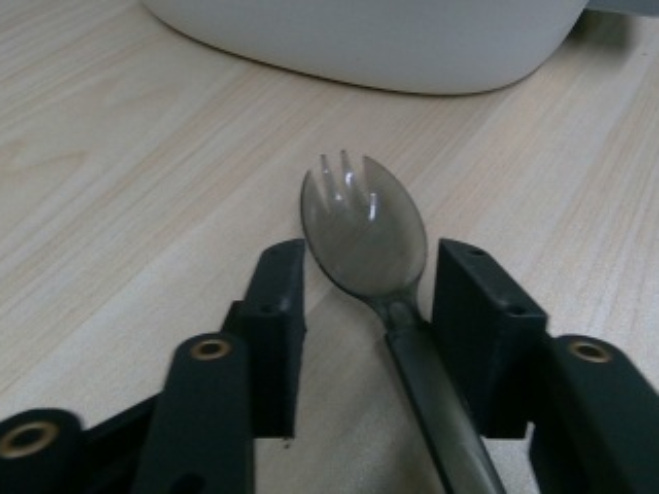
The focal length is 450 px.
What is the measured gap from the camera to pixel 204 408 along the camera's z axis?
0.055m

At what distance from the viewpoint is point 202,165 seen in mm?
140

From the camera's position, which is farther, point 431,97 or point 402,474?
point 431,97

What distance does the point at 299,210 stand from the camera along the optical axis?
0.125 meters

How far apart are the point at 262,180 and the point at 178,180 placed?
1.02 inches

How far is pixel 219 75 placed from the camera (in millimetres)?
162

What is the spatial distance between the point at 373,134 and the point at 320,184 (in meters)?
0.036

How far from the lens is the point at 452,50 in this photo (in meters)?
0.138

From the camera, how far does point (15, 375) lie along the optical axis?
0.105 m

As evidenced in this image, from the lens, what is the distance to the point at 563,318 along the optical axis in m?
0.113

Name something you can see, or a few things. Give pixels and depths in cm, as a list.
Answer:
- bin [379,40]: 13.9 cm

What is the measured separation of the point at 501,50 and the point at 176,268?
0.119 metres

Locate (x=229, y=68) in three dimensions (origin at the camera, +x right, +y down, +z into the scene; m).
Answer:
(-0.037, -0.066, 0.164)

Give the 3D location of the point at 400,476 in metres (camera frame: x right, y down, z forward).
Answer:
(0.015, 0.049, 0.094)

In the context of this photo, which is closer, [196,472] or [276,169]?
[196,472]

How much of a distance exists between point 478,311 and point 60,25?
196 millimetres

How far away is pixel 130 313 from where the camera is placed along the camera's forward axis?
0.114 meters

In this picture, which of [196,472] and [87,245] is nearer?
[196,472]
